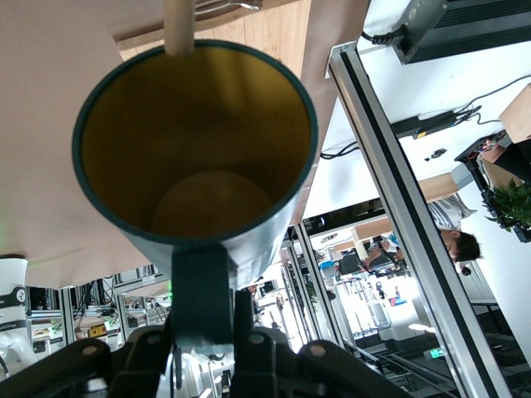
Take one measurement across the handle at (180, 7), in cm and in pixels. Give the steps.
Real size: about 1.0 cm
Edge pixels: (164, 7), (194, 7)
Size in the image = 194 - 164 = 30 px
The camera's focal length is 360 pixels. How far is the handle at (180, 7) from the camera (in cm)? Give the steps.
Depth = focal length * real size / size in the image = 360 * 1.0 / 30 = 12.0 cm
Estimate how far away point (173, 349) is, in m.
0.12
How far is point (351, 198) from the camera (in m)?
1.57
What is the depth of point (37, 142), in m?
0.58
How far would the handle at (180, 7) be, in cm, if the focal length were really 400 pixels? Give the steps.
Depth = focal length * real size / size in the image = 400 * 1.0 / 30 = 13.3 cm
